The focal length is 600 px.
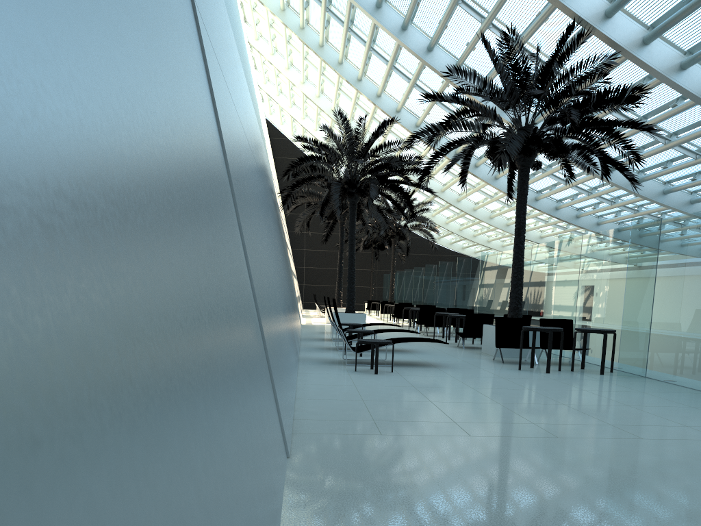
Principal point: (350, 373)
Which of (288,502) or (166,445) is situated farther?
(288,502)

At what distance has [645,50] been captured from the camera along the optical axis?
1224 cm

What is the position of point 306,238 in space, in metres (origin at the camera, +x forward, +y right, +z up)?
(42.43, -3.14, 9.62)

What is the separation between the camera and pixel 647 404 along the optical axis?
7.49 meters

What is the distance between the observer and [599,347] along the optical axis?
11.8 m

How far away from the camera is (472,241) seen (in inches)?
1452

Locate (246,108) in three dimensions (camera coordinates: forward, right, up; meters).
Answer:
(9.81, -1.70, 4.36)

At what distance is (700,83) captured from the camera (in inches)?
489

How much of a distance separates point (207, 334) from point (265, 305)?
9.81 feet

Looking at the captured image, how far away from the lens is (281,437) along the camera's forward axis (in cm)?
433

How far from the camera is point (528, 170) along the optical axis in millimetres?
12902

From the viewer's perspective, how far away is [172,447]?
1394 mm

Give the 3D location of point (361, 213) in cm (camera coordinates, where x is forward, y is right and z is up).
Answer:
(2397, 45, 645)

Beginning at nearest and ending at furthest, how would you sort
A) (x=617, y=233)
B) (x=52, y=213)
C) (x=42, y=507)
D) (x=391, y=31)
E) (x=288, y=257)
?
1. (x=42, y=507)
2. (x=52, y=213)
3. (x=617, y=233)
4. (x=391, y=31)
5. (x=288, y=257)

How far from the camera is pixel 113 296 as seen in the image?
46.5 inches

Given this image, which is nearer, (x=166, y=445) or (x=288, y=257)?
(x=166, y=445)

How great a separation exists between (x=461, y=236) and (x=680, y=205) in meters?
18.6

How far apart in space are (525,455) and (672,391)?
506 cm

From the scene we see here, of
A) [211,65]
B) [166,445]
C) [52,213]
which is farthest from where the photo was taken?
[211,65]

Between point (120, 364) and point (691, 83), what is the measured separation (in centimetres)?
1483

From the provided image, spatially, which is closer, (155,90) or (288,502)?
(155,90)

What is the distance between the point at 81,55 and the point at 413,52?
18852 millimetres

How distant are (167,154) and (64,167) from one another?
108 cm
